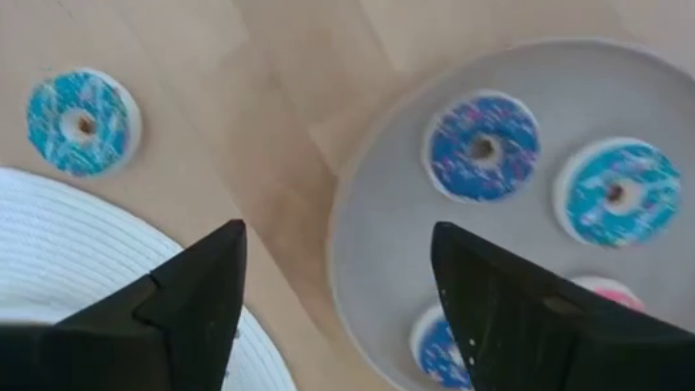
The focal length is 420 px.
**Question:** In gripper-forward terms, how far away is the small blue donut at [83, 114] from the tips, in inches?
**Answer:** approximately 3.5 inches

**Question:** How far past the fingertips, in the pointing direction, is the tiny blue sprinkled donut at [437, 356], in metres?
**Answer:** approximately 0.068 metres

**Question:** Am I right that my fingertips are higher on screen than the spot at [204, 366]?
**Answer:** yes

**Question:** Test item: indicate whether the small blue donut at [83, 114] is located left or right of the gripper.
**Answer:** left

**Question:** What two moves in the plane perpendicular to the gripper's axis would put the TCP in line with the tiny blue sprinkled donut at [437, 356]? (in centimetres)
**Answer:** right 5.7 centimetres, then down 9.9 centimetres

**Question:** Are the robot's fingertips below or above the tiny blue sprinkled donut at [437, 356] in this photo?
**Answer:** above

